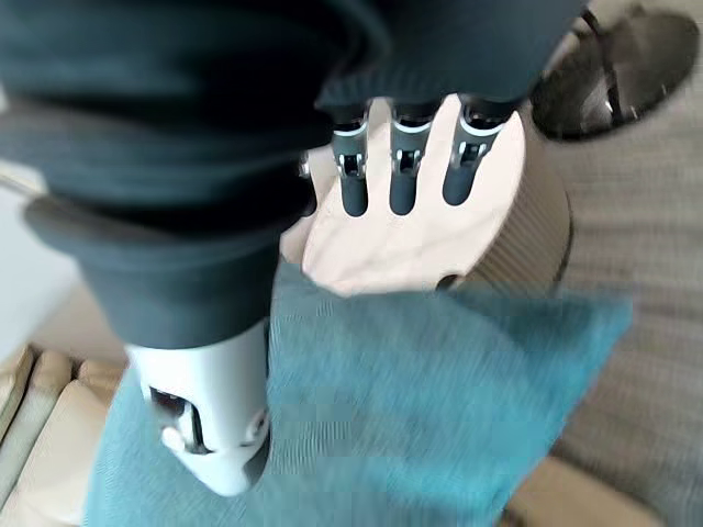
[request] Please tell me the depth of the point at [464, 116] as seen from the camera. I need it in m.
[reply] It's roughly 0.137 meters from the lens.
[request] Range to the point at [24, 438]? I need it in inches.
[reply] 22.3 inches.
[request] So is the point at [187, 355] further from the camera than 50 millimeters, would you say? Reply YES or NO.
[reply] YES.
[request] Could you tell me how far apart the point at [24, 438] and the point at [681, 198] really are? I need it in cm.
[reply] Approximately 116.3 centimeters.
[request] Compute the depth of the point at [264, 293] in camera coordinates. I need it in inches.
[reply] The depth is 2.8 inches.
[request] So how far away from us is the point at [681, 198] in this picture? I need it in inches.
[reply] The point at [681, 198] sits about 22.8 inches away.
